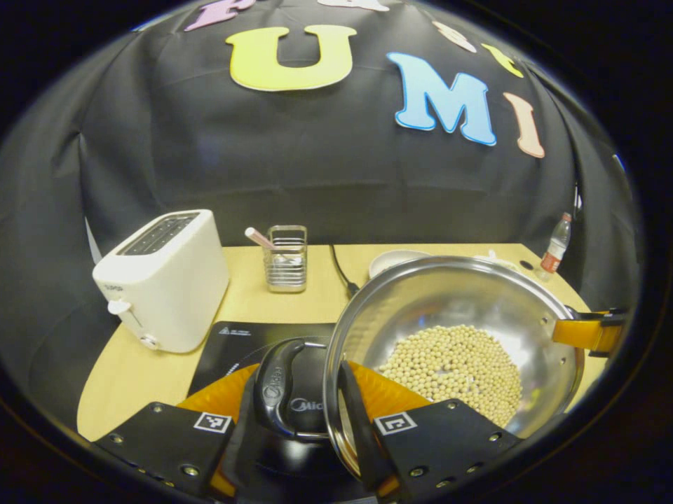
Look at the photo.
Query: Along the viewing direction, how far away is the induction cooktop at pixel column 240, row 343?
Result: Approximately 24.1 centimeters
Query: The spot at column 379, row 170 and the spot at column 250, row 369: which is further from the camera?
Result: The spot at column 379, row 170
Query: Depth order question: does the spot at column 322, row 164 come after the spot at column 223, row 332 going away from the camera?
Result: Yep
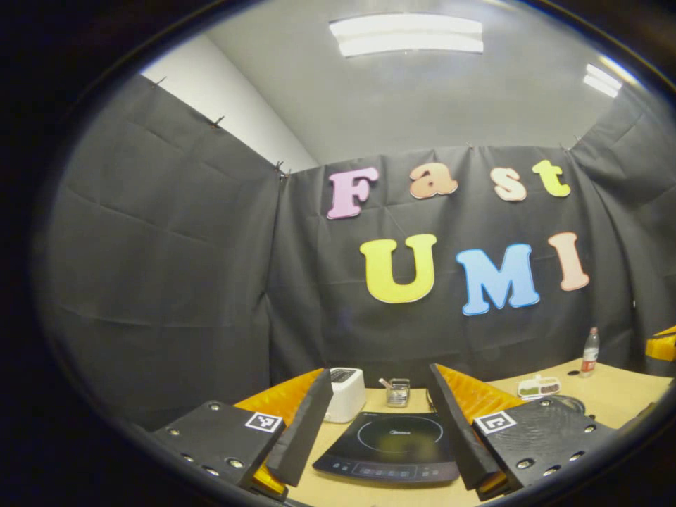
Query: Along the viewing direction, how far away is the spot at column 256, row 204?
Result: Approximately 125.8 centimeters
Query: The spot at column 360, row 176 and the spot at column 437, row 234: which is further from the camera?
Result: The spot at column 360, row 176
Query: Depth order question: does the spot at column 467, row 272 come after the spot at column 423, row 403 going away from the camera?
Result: Yep
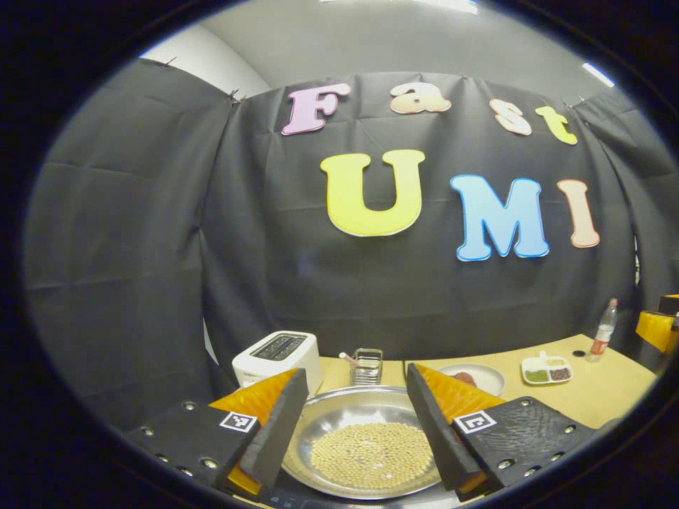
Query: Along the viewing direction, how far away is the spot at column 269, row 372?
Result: Approximately 32.6 centimeters
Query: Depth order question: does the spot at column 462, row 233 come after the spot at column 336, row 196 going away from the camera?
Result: Nope
